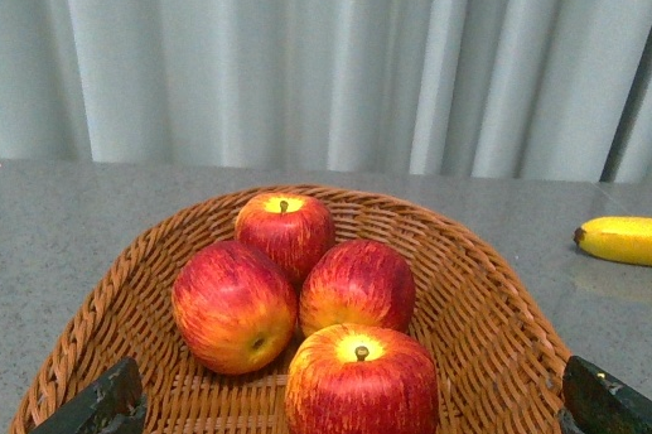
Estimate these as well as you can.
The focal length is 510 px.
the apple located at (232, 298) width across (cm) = 6.4
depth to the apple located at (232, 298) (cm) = 26.2
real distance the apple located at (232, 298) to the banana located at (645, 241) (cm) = 36.9
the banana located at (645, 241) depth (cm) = 42.5
